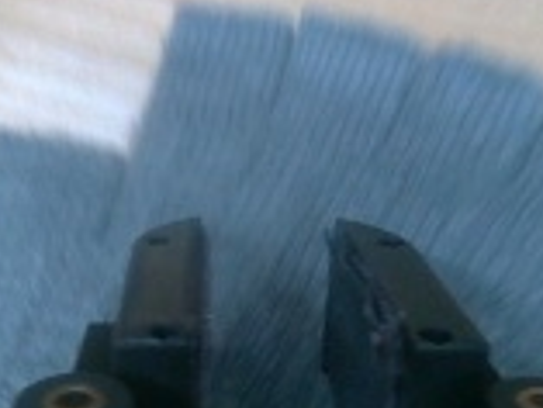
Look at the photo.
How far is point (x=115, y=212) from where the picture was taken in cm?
About 12.8 centimetres from the camera.
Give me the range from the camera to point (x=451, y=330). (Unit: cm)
It's 7.3 centimetres away.
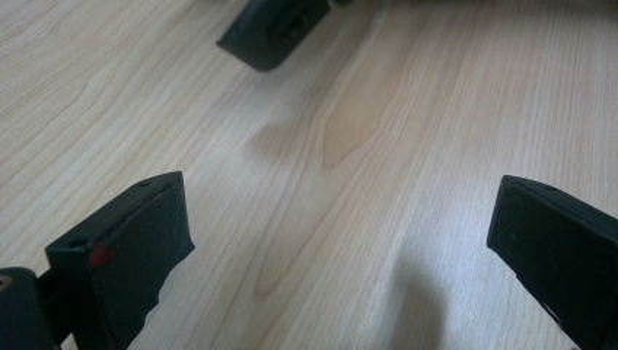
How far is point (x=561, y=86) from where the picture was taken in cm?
About 16.3 centimetres from the camera.
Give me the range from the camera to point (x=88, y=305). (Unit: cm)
It's 5.7 centimetres away.
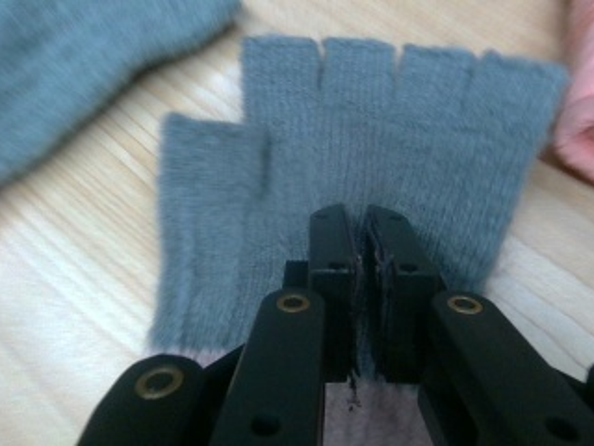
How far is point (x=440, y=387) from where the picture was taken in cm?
About 7.0 centimetres from the camera.
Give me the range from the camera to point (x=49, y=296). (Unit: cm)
It's 12.3 centimetres away.
